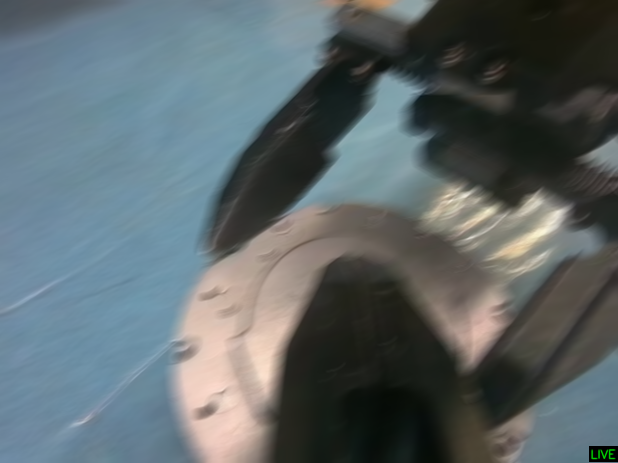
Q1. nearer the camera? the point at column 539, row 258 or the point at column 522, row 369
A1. point at column 522, row 369

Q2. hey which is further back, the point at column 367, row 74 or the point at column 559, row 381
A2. point at column 367, row 74

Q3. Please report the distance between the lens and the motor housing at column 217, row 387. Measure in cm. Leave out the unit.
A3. 9.2

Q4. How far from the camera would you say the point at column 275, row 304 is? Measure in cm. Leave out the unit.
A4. 10.4

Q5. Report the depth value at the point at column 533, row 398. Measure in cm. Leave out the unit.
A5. 7.5

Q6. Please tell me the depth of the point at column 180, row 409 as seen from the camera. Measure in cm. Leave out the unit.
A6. 9.2

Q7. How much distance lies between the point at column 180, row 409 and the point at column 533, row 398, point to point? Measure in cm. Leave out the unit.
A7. 7.8

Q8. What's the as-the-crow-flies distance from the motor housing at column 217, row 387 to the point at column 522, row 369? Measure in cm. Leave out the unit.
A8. 6.8

